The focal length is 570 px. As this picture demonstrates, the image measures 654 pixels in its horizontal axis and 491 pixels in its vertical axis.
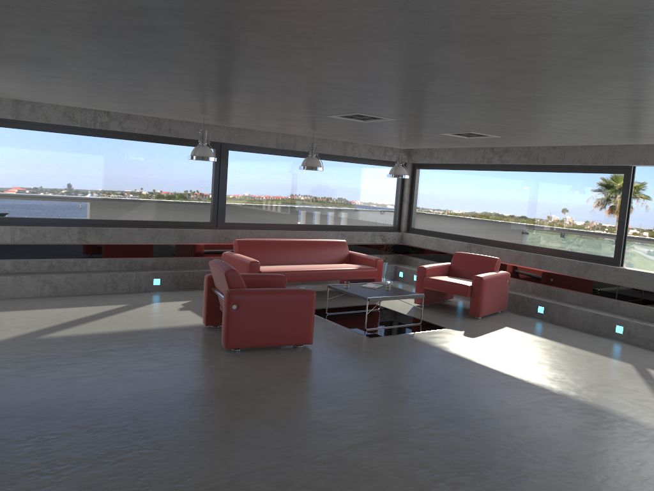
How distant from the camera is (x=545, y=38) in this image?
275 centimetres

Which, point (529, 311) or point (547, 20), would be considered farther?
point (529, 311)

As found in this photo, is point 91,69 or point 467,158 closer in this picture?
point 91,69

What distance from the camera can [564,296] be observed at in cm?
905

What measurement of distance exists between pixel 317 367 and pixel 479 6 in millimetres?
4192

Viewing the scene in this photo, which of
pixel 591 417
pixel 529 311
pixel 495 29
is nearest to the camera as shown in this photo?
pixel 495 29

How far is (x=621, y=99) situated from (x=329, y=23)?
2570 millimetres

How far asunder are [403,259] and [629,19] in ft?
32.4

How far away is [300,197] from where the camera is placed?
10833mm

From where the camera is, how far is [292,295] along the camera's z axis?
6.30m

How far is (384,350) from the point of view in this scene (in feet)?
21.7

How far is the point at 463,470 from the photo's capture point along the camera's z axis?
3.86 meters

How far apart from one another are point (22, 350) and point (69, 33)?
3615mm

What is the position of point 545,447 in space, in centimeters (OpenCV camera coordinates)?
(166, 154, 431)

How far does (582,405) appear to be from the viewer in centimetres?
526

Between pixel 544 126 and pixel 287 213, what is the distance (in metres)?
5.64

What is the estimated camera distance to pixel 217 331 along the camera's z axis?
690 cm

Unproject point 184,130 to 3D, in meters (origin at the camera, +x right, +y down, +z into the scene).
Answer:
(-2.33, -1.87, 9.26)

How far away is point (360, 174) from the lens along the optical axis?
38.0 feet

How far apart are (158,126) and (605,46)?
7.47m

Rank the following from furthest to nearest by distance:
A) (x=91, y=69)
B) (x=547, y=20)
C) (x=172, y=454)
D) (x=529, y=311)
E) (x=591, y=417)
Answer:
(x=529, y=311)
(x=591, y=417)
(x=91, y=69)
(x=172, y=454)
(x=547, y=20)

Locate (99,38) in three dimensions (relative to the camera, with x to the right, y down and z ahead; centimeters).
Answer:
(-137, -125, 341)

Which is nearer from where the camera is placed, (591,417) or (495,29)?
(495,29)
